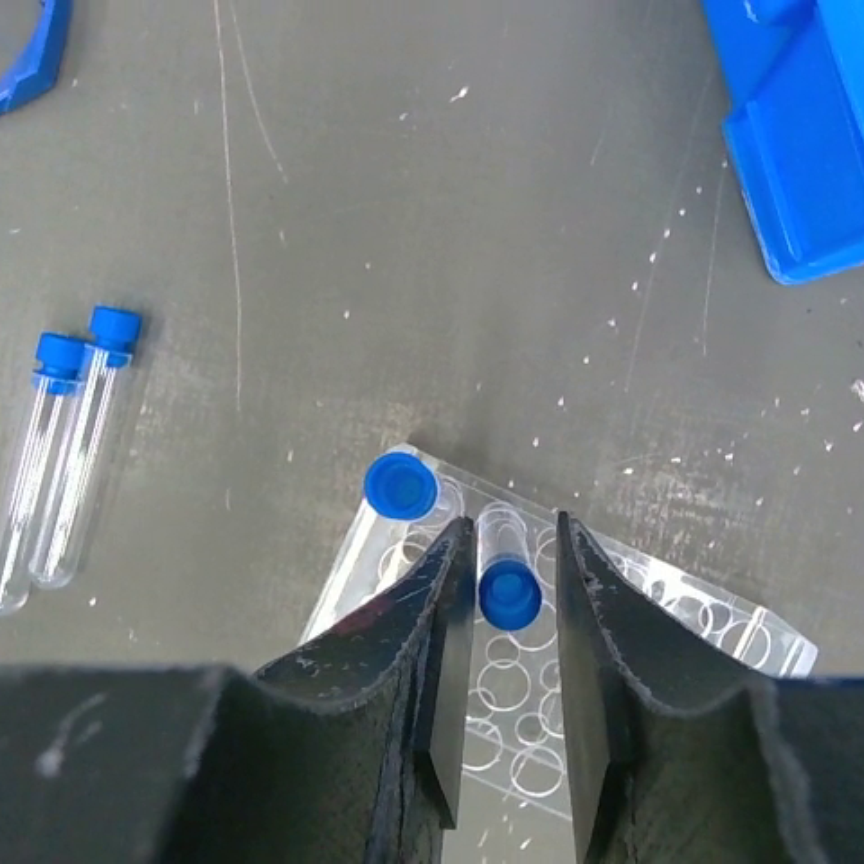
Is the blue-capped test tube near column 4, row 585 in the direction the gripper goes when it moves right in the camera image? no
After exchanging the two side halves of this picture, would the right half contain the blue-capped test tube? yes
